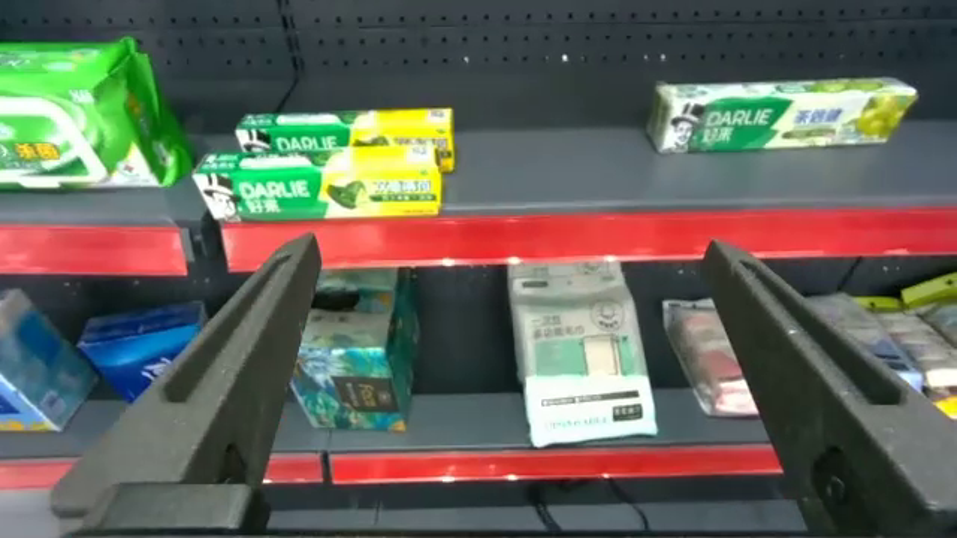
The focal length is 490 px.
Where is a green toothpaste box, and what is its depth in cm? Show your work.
Location: (91, 133)
Edge pixels: (93, 44), (95, 186)
Size in pixels = √((95 − 93)² + (186 − 44)²) = 142 px
True size ≈ 10.4 cm
Distance = focal length × true size ÷ size in pixels = 490 × 10.4 ÷ 142 = 35.9 cm
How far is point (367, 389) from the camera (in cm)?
58.6
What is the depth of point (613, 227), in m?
0.346
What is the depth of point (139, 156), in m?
0.365
